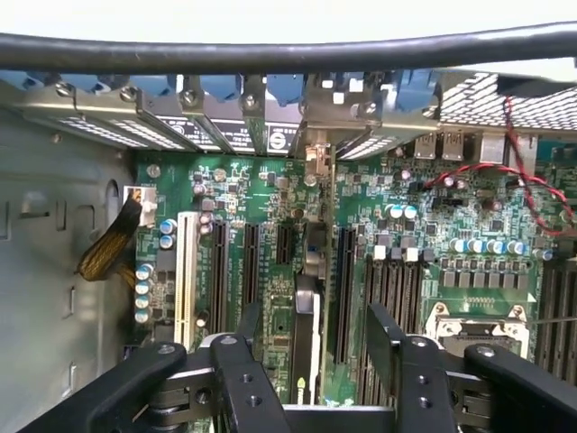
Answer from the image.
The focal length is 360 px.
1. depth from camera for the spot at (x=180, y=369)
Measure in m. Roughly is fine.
0.09 m.
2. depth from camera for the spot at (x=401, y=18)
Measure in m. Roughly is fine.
0.08 m.
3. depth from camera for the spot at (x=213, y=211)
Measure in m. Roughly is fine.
0.23 m.
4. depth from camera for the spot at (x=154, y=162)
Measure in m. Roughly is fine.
0.23 m.
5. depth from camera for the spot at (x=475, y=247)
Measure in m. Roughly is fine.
0.23 m.
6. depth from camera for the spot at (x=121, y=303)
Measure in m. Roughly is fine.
0.23 m.
